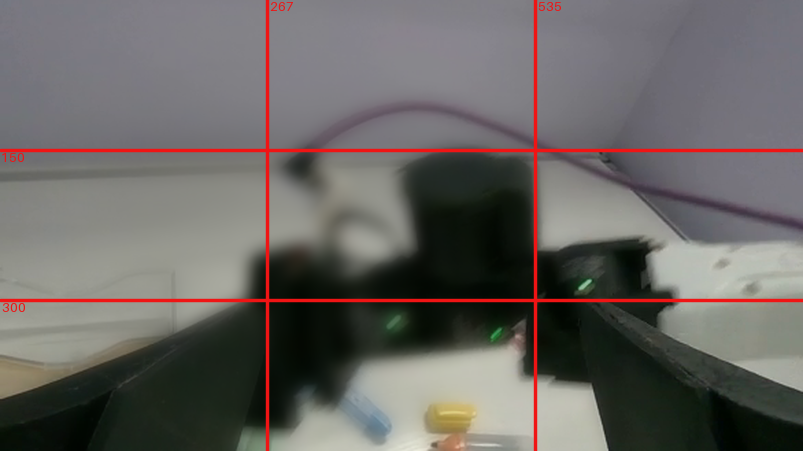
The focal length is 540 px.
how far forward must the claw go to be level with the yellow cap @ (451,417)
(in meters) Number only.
0.117
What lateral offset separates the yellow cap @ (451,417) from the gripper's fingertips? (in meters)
0.015 to the right
